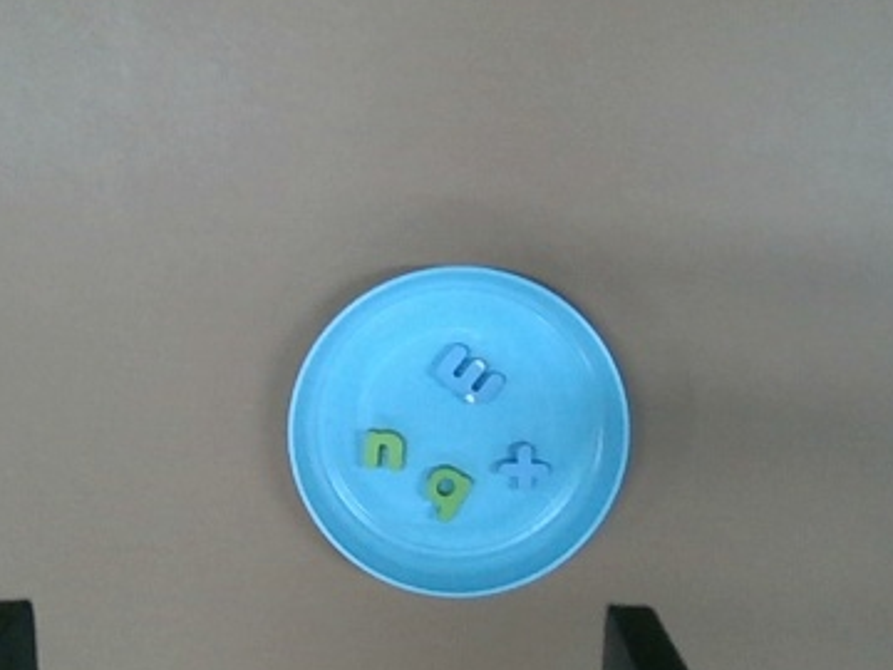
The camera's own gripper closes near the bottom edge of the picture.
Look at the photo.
[request] whats the distance gripper tips -> the blue plate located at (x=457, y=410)
Round it.
[reply] About 42cm
